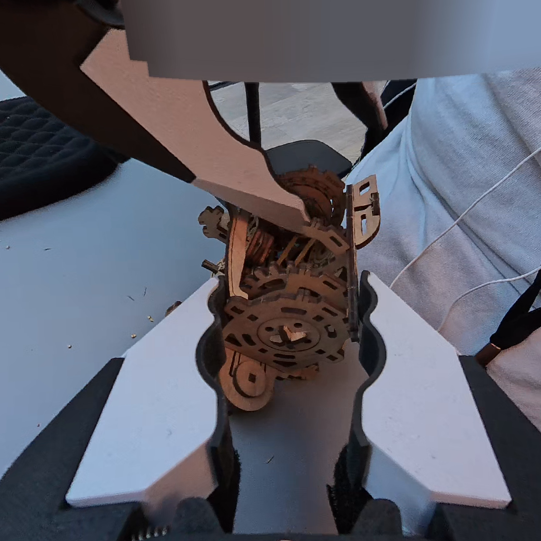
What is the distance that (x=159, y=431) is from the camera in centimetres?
7.2

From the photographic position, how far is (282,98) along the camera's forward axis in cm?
192.5

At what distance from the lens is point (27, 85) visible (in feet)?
0.336

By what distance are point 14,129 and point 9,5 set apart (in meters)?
0.243

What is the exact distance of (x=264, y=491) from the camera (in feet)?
0.475

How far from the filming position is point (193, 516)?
0.056 m

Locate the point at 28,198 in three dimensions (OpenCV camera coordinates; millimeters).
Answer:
(-159, -45, 262)

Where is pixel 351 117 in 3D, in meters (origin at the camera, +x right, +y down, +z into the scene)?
(0.392, -0.707, 1.789)

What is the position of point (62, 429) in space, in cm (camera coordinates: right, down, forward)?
(-4.2, 3.3, 7.4)

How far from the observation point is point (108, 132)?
4.43 inches

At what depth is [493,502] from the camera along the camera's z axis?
0.178 ft

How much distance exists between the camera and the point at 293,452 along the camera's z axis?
0.155 metres

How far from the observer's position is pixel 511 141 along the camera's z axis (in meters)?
0.203
